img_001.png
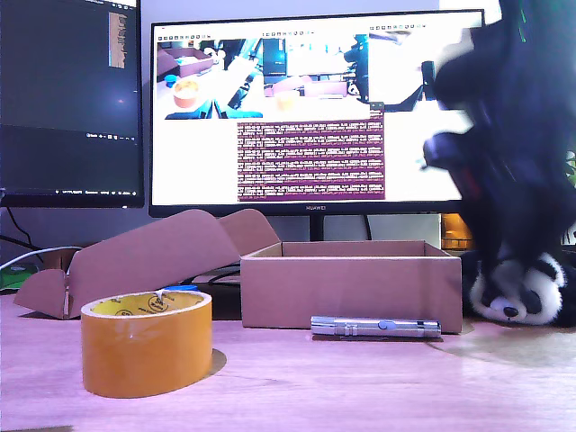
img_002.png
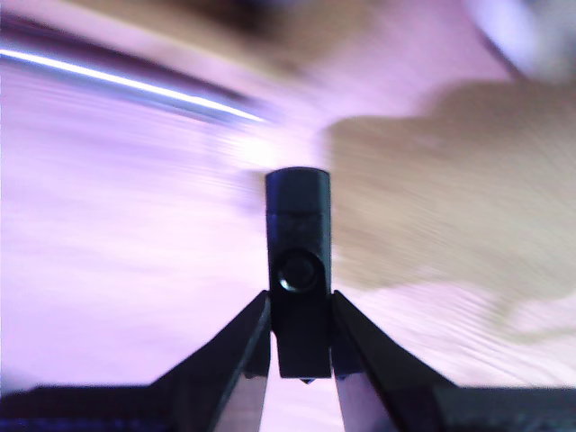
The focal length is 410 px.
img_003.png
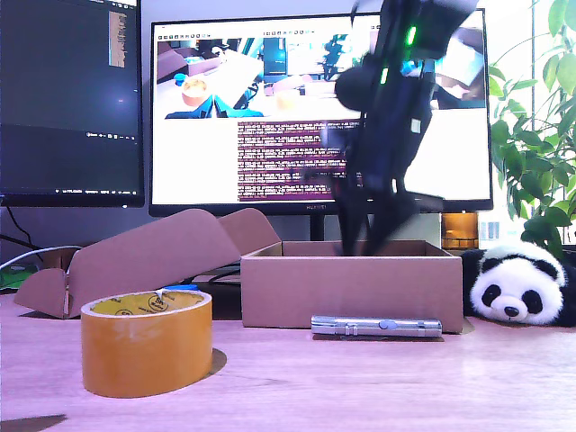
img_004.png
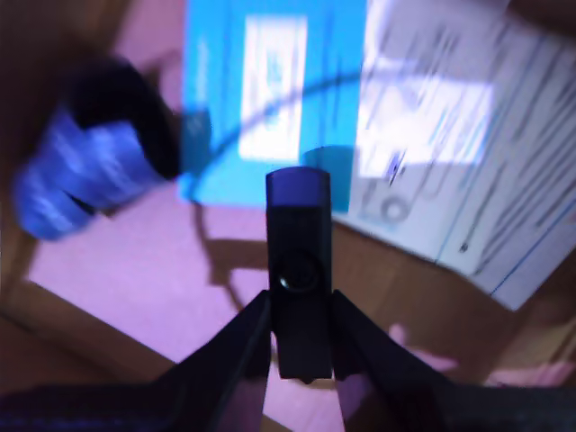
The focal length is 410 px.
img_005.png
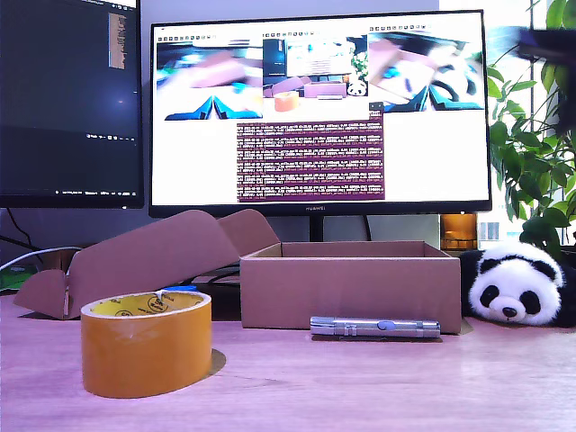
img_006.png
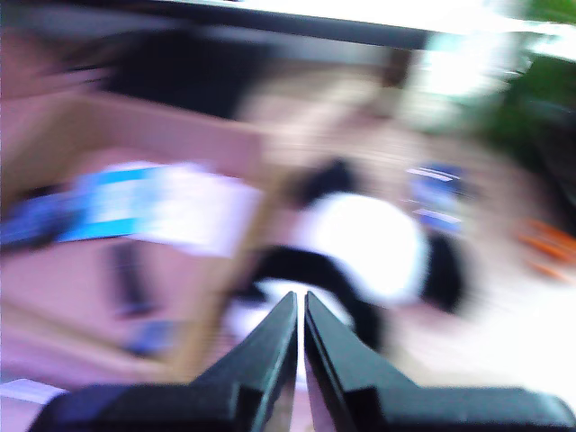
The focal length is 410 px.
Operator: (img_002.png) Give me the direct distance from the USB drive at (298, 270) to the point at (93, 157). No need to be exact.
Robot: Approximately 11 cm
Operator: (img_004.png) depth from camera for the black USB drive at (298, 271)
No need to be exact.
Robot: Approximately 12 cm
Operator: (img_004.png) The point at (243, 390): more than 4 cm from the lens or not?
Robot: Yes
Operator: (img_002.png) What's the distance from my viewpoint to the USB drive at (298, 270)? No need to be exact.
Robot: Approximately 13 cm
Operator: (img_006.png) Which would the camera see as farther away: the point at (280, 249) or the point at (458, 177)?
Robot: The point at (458, 177)
